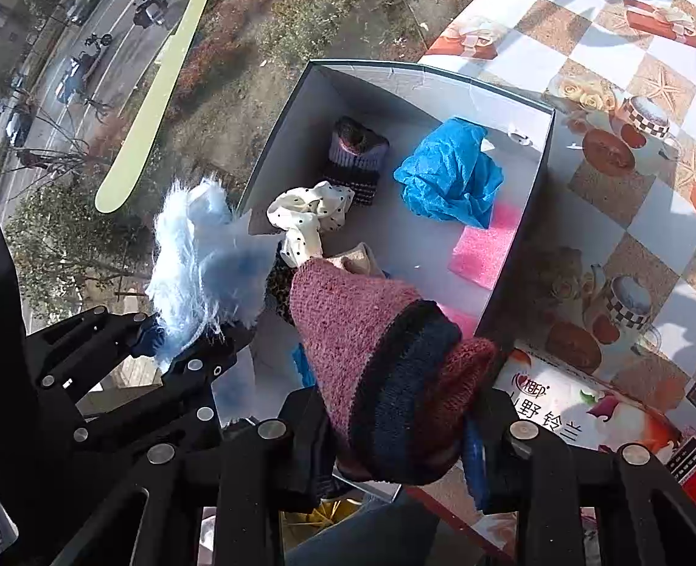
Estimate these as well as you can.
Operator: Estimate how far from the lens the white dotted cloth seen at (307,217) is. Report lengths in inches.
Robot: The white dotted cloth seen at (307,217) appears at a camera distance of 10.9 in.
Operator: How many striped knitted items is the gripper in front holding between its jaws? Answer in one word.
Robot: One
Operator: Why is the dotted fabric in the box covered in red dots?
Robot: Its dots are black, not red.
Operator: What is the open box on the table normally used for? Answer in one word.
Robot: Storage
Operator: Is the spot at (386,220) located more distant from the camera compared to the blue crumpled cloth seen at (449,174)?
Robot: Yep
